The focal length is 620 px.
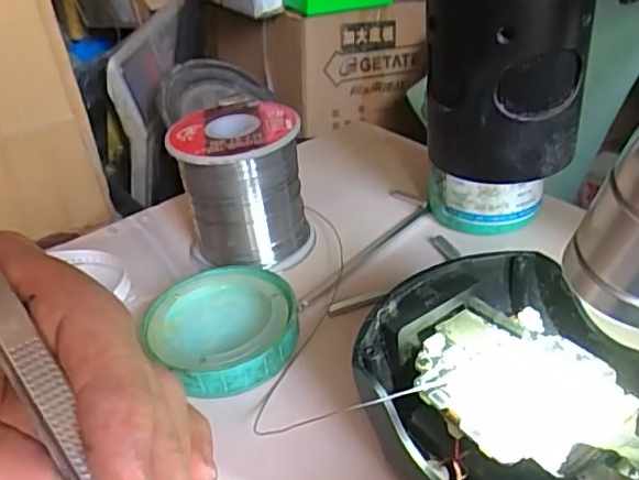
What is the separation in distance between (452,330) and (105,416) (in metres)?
0.124

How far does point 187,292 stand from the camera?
28.2 cm

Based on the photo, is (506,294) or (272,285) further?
(272,285)

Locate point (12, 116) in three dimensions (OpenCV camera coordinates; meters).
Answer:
(-0.322, -0.130, 0.650)

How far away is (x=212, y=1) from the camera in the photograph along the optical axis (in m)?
0.957

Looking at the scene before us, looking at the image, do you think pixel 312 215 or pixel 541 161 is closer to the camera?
pixel 541 161

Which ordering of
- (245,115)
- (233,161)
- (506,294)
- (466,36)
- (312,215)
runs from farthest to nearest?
(312,215) → (245,115) → (233,161) → (506,294) → (466,36)

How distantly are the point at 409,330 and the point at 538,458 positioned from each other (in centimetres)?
5.6

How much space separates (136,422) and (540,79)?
109 millimetres

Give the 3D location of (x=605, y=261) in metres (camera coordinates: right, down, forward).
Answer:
(0.065, 0.005, 0.140)

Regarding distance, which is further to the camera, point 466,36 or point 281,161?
point 281,161

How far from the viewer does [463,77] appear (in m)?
0.114

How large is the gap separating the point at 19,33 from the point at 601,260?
70.6 cm

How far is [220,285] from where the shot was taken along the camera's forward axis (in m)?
0.288

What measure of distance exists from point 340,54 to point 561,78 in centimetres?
79.8

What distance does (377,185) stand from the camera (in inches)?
14.49

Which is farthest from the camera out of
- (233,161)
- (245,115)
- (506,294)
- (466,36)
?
(245,115)

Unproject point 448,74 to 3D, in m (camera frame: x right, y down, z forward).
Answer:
(0.024, -0.031, 0.117)

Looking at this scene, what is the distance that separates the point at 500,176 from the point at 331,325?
0.534 ft

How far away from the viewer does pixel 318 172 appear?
39.0 centimetres

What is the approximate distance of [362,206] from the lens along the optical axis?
1.156ft

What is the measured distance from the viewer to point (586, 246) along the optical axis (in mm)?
141

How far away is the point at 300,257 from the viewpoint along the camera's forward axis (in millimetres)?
318
